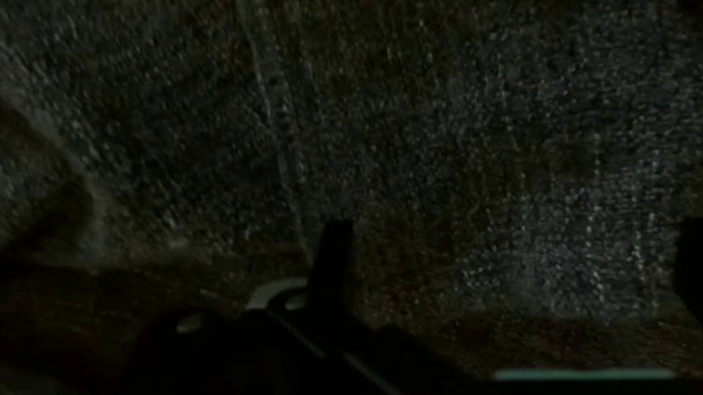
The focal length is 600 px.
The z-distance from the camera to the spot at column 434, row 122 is 0.23 meters.
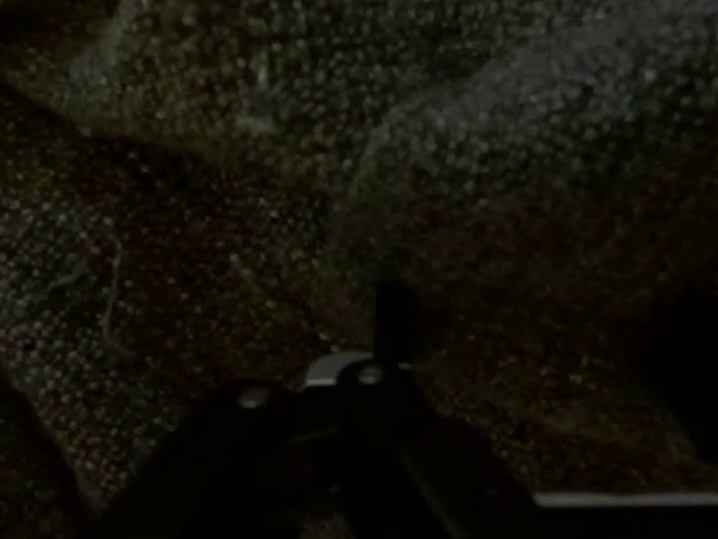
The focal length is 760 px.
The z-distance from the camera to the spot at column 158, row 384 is 0.18 meters.
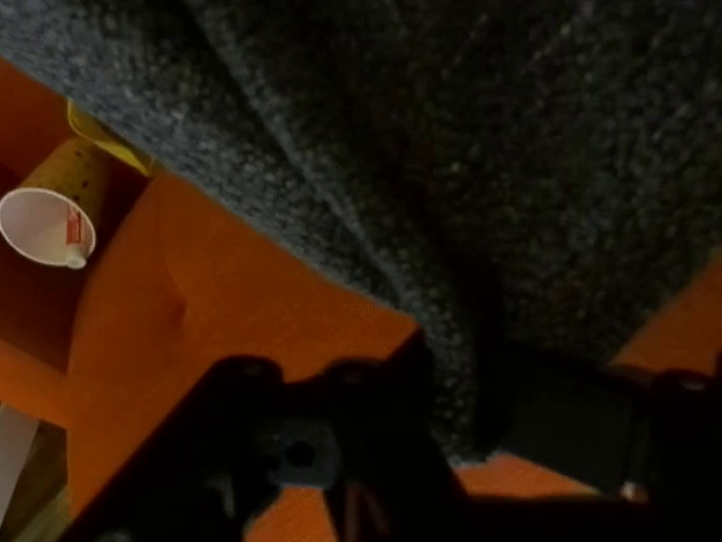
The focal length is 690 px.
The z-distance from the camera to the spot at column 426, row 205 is 0.13 meters.
